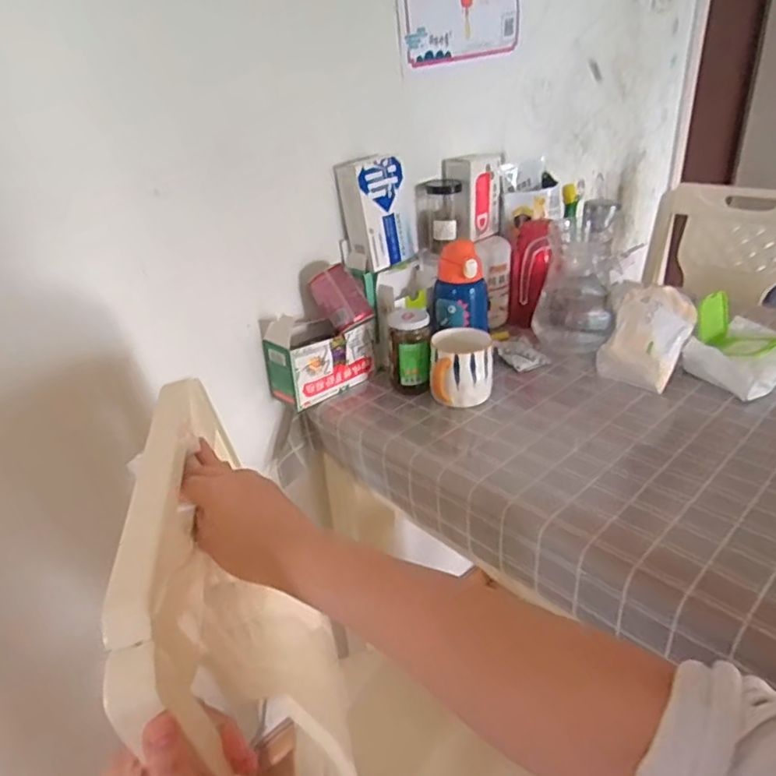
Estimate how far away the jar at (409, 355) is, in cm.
86.5
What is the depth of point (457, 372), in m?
0.79
